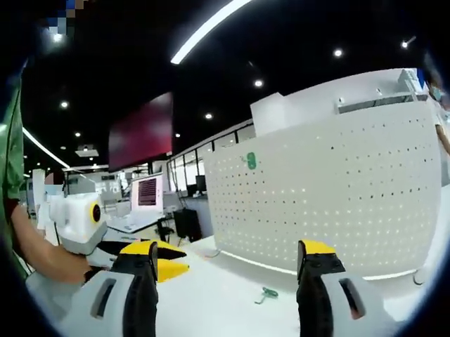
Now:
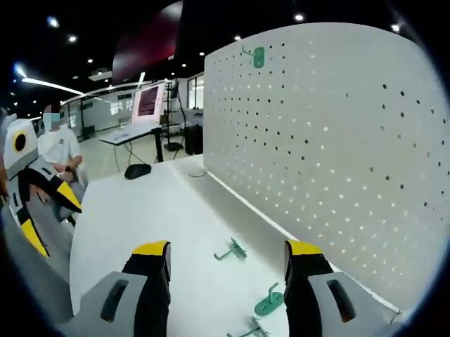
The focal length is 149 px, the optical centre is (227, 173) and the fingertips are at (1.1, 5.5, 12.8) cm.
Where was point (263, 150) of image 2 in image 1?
[266, 225]
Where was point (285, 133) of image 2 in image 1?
[279, 210]
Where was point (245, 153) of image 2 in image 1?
[252, 230]
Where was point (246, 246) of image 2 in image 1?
[275, 289]
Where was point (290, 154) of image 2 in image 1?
[286, 223]
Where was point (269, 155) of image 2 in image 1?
[271, 227]
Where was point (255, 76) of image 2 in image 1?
[251, 175]
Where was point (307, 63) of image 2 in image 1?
[285, 162]
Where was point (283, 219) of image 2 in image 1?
[293, 265]
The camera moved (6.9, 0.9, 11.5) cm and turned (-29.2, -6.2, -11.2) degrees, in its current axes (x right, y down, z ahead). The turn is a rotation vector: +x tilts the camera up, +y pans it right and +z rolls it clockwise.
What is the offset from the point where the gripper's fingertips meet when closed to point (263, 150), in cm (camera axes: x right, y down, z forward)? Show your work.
Same point in image 1: (266, 225)
Lens distortion: too large to triangulate
Estimated depth ≈ 26.1 cm
Right of the camera ≈ 6.5 cm
Down from the camera ≈ -4.2 cm
Offset = (right, down, depth) - fingertips = (6.5, -4.2, 26.1) - (1.1, 5.5, 12.8) = (5.4, -9.7, 13.3) cm
Would the fingertips close on that exact spot? no
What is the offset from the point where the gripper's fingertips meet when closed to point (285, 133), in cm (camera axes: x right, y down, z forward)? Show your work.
Same point in image 1: (279, 210)
Lens distortion: too large to triangulate
Estimated depth ≈ 21.3 cm
Right of the camera ≈ 9.0 cm
Down from the camera ≈ -6.4 cm
Offset = (right, down, depth) - fingertips = (9.0, -6.4, 21.3) - (1.1, 5.5, 12.8) = (7.9, -11.9, 8.5) cm
Would the fingertips close on that exact spot? no
